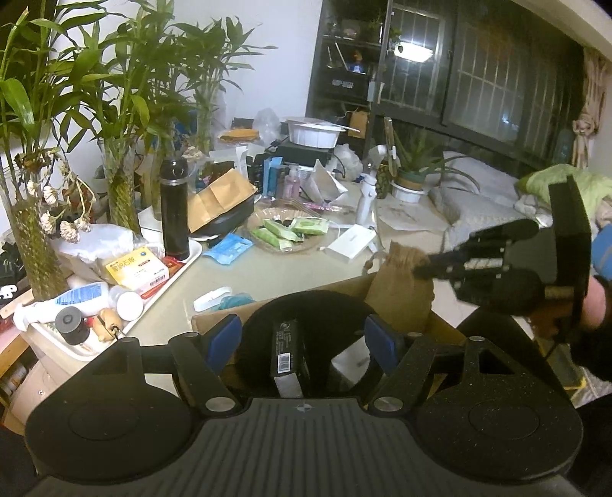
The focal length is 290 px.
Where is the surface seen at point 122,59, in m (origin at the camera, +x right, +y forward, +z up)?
(-0.372, 0.387, 0.401)

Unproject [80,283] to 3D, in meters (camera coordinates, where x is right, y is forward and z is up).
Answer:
(-0.479, 0.468, -0.064)

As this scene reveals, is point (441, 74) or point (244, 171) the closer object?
point (244, 171)

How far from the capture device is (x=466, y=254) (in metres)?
0.28

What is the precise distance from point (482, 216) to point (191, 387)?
5.877 feet

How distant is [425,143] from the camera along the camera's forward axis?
1.98 meters

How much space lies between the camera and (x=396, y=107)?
2061 millimetres

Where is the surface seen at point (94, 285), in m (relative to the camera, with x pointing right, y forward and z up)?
(-0.409, 0.441, -0.061)

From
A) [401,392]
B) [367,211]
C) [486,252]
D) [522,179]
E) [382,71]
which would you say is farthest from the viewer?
[522,179]

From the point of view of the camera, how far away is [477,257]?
0.878ft

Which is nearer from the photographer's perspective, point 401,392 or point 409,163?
point 401,392

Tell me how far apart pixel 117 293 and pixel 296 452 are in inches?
19.49

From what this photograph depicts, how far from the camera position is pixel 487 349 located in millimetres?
79

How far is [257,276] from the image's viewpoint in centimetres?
63.7

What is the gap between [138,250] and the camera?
557 millimetres

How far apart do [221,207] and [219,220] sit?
0.111ft

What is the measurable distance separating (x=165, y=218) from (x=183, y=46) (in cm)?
46.4

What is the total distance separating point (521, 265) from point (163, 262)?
0.66 metres

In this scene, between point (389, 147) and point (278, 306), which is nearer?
point (278, 306)

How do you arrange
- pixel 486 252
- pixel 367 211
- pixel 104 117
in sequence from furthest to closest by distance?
pixel 367 211 > pixel 104 117 > pixel 486 252

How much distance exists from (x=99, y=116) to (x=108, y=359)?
59.8 cm

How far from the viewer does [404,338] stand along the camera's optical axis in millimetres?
104

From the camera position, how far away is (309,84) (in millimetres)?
1429
